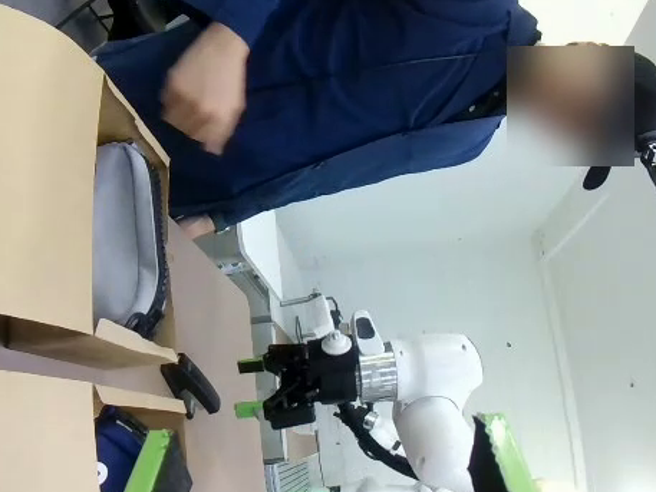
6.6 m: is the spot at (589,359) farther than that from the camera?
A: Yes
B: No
B
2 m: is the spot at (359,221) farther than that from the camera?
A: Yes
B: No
A
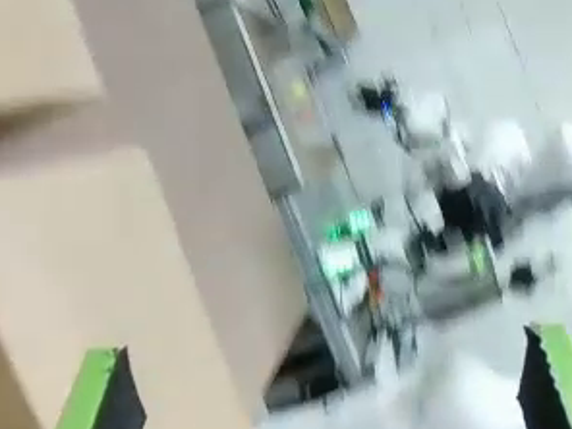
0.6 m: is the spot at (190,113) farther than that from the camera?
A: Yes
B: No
A
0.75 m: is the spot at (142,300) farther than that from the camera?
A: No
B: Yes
A
